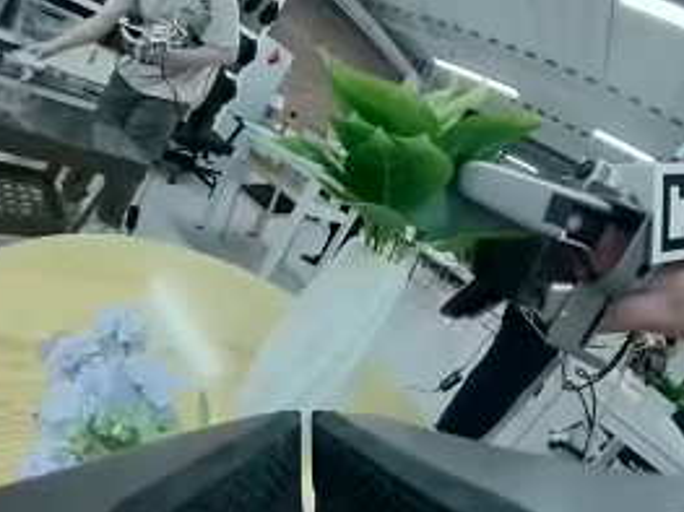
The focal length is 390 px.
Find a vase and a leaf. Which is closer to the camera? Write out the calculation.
Vase: at (310, 357), depth: about 26.6 cm
Leaf: at (381, 102), depth: about 22.3 cm
Compare the depths: 22.3 < 26.6
Closer to the camera: leaf
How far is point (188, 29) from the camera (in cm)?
145.9
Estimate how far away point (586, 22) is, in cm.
264.8
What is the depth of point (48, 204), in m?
1.239
